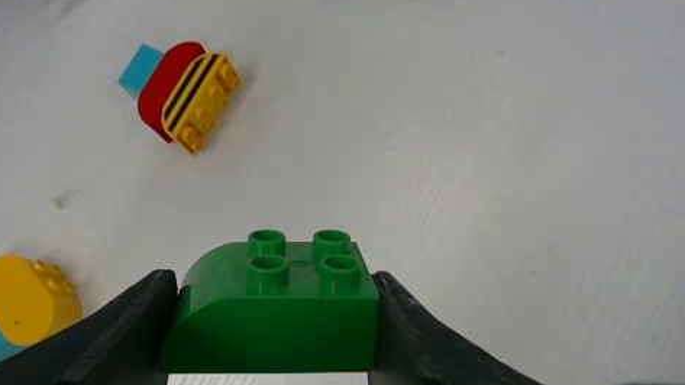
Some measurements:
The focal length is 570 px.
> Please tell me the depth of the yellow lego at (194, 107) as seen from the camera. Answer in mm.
352 mm
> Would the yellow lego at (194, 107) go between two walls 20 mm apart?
no
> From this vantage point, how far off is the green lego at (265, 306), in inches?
4.6 in
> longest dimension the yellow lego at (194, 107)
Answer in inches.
2.5 in
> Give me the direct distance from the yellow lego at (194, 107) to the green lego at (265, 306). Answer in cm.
25.7 cm
